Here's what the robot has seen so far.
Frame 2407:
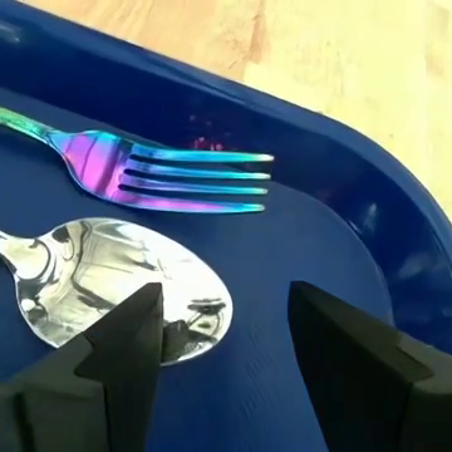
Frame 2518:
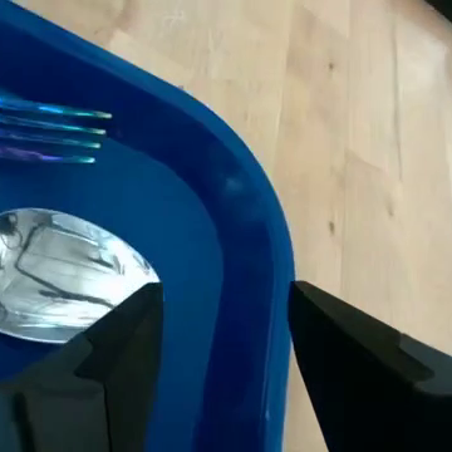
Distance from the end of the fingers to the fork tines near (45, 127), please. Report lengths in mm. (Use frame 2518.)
About 83 millimeters.
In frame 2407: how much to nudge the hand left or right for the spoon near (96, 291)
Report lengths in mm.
35 millimeters left.
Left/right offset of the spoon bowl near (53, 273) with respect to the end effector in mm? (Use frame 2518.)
52 millimeters left.
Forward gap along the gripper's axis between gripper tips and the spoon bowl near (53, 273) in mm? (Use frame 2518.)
About 20 millimeters.
